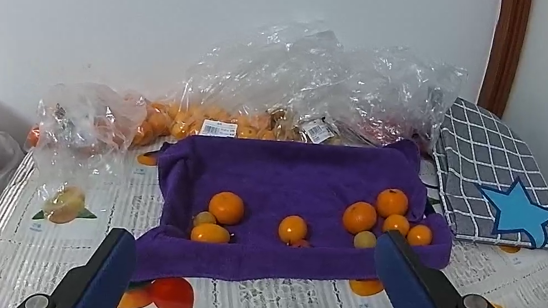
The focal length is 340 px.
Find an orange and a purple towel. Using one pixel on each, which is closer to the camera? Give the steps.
Orange: pixel (358, 217), depth ≈ 37.8 cm
Purple towel: pixel (281, 180), depth ≈ 47.5 cm
Depths: 37.8 < 47.5
Closer to the camera: orange
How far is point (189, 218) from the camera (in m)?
0.396
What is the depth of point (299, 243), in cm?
35.9
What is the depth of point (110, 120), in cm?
46.3
